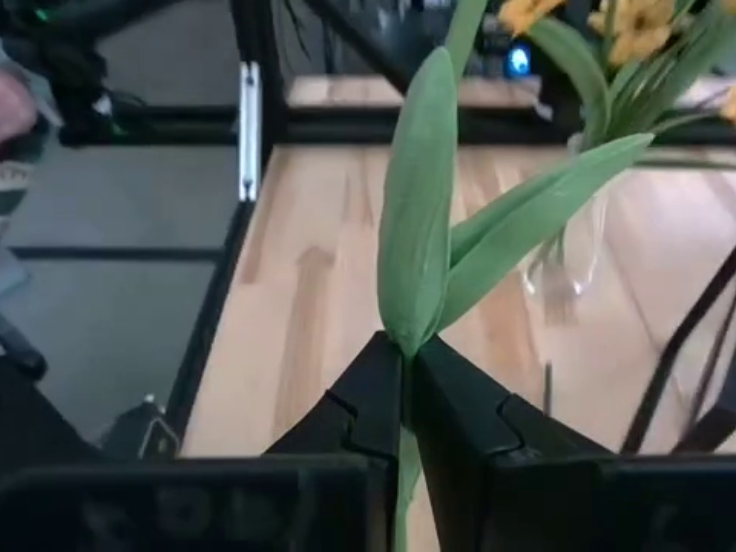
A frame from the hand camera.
- 3D distance between the point at (565, 336) and the point at (497, 301): 6.5 centimetres
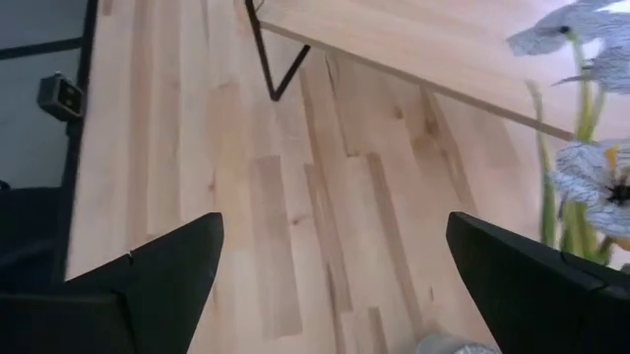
- 3D distance between the point at (83, 259) and the point at (245, 246): 20.3 centimetres
